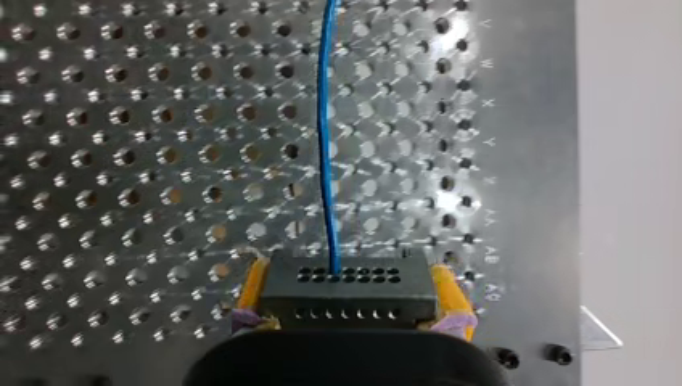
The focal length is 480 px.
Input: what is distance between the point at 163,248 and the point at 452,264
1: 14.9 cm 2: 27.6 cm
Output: 1
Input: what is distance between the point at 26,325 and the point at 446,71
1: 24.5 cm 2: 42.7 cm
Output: 1
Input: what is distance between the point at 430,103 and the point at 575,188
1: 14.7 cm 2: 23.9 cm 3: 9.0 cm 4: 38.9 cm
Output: 3
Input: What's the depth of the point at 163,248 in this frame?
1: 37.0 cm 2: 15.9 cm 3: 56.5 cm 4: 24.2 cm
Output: 4
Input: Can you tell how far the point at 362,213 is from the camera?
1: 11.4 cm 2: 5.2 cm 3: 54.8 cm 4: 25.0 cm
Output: 4
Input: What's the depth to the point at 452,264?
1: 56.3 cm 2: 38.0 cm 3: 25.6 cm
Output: 3
